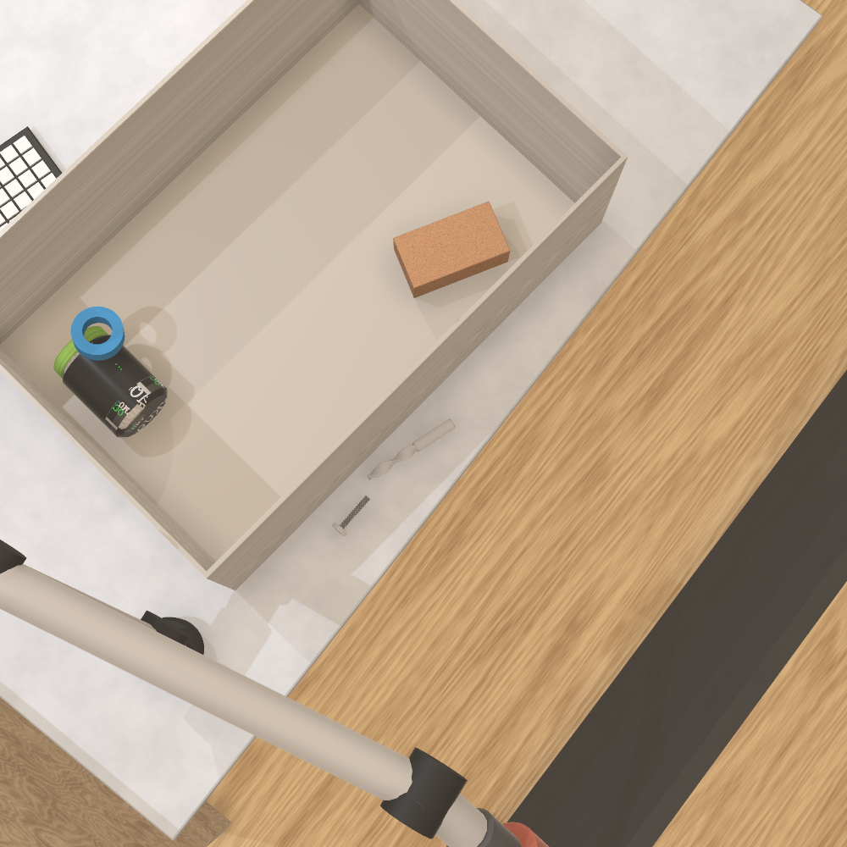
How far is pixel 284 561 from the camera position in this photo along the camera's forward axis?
1.606m

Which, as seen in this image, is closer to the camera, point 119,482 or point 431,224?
point 119,482

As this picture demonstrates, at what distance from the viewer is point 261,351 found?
5.393 ft

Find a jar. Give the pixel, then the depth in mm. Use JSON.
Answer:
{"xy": [112, 385], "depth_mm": 1558}

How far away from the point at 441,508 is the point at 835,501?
0.857 metres

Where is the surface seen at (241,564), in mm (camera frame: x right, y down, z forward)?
(-190, 147, 1492)

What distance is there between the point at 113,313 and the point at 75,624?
463 mm

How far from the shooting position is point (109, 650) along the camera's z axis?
120.7 cm

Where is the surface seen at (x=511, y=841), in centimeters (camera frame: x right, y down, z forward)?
(7.9, 37.8, 128.8)

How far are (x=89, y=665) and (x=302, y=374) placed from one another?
1.323ft

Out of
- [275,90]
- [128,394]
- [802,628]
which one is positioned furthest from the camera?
[275,90]

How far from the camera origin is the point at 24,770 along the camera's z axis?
167.2 cm

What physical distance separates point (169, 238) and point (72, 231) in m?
0.134

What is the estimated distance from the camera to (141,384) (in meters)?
1.565

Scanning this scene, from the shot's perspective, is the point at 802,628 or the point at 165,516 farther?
the point at 165,516

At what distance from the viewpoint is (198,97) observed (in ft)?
5.119

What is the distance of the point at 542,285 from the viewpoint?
5.448 ft

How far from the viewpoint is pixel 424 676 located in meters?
2.330
